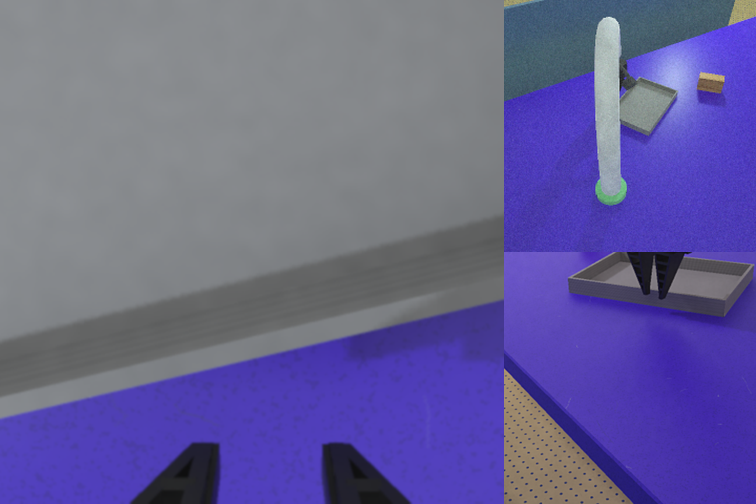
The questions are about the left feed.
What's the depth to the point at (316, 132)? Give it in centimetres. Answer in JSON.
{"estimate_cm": 11}
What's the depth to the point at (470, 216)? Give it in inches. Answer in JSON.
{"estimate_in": 5}
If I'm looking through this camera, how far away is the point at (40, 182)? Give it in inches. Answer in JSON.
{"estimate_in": 5}
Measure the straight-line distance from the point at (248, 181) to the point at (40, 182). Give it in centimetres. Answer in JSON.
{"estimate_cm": 4}
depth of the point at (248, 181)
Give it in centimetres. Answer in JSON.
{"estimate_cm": 12}
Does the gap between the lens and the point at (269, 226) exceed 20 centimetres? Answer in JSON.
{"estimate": false}
